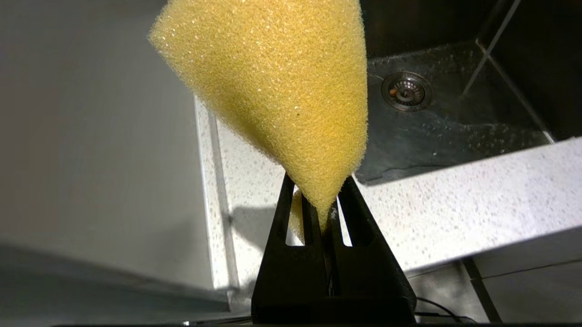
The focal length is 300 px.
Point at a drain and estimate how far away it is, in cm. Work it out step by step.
Location: (407, 91)
Edges: (382, 91), (431, 91)
Size in the image = 431 − 382 = 49 px
True size ≈ 11.5 cm
Distance = focal length × true size / size in the image = 300 × 11.5 / 49 = 70.4 cm
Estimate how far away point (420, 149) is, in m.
0.625
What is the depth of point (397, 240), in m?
0.319
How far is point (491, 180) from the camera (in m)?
0.348
